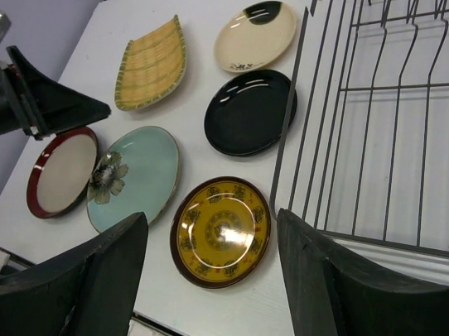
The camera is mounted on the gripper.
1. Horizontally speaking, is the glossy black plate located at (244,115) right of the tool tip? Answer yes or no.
Yes.
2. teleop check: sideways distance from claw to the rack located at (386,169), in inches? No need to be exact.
right: 8
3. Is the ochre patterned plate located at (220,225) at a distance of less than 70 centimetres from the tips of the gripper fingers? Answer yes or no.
Yes.
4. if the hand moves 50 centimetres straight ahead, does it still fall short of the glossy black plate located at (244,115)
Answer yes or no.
No.
